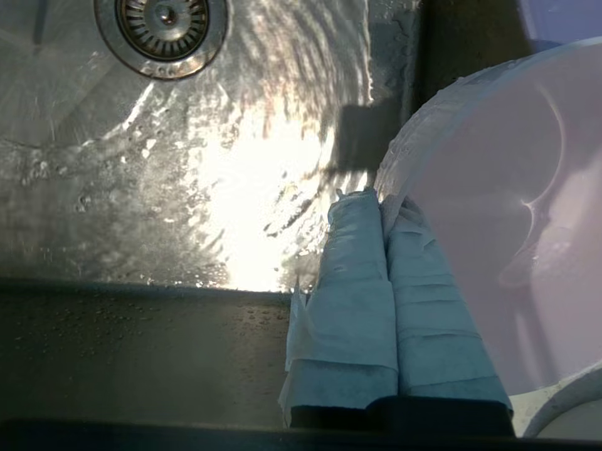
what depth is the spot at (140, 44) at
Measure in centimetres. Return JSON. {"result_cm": 39.2}
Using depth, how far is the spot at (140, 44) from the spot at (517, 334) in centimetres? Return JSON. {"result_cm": 39.5}
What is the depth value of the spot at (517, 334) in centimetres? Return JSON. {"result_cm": 18.3}
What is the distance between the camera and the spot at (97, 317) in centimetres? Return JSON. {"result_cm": 38.5}
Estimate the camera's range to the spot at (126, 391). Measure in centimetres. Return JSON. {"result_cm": 29.4}
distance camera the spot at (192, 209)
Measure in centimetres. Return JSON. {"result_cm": 41.8}
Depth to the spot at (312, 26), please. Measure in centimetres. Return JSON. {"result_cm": 38.3}
